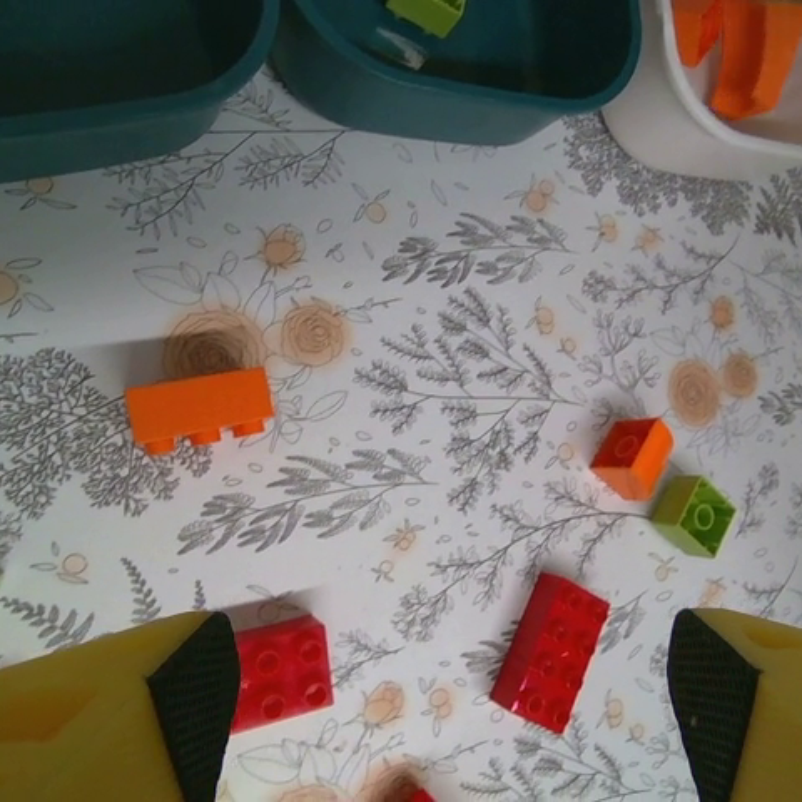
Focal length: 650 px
Query: Looking at the gripper, is the long orange brick off to its left or its right? Return JSON.
Result: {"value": "left"}
Query: Given the gripper's current pointing direction, how far ahead of the fingertips is the long orange brick in meters? Return JSON.
Result: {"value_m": 0.133}
